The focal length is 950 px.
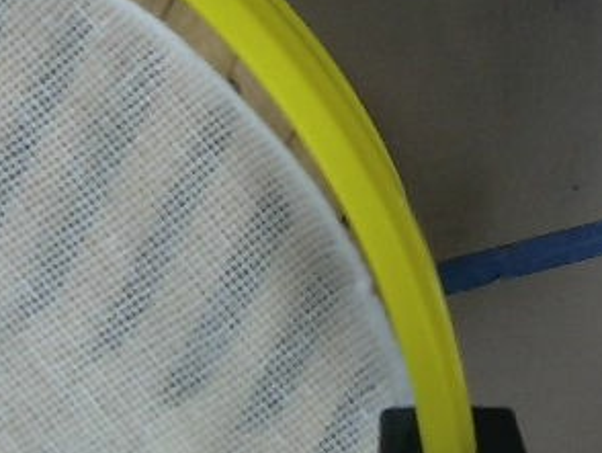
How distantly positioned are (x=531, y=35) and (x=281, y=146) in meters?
0.13

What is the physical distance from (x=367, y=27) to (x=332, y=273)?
11.6cm

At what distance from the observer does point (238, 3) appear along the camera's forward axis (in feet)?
0.40

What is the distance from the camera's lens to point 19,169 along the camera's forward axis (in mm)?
164

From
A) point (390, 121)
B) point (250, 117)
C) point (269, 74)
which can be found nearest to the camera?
point (269, 74)

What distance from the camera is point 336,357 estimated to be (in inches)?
6.39

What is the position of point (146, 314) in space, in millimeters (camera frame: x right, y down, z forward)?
(-26, 15, 169)

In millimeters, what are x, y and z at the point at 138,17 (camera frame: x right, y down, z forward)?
(-26, -33, 149)

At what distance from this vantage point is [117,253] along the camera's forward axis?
16.6 cm

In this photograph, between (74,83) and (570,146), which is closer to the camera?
(74,83)

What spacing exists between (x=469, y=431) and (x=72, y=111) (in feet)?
0.27

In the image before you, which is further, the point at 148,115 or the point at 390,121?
the point at 390,121

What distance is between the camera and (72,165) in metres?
0.16

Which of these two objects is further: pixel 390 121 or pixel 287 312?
pixel 390 121

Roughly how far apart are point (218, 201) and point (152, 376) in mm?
34

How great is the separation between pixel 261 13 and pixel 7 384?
9.0 centimetres

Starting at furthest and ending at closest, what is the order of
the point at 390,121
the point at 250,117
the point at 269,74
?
the point at 390,121
the point at 250,117
the point at 269,74

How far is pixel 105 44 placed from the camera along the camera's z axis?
0.15 m

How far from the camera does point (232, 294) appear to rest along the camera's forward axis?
164 millimetres

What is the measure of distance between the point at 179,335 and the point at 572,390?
14.9cm

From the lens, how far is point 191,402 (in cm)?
17.1

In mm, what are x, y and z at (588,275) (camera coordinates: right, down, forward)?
(82, 14, 269)

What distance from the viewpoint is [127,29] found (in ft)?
0.49
